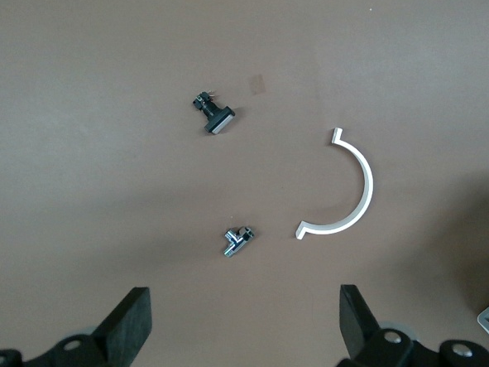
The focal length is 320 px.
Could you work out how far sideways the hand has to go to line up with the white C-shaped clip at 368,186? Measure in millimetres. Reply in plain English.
To line the gripper up with the white C-shaped clip at 368,186, it needs to move 178mm right.
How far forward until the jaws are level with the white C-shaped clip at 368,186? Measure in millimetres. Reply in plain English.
Counting only the direction the gripper points, the white C-shaped clip at 368,186 is ahead of the jaw tips by 370mm.
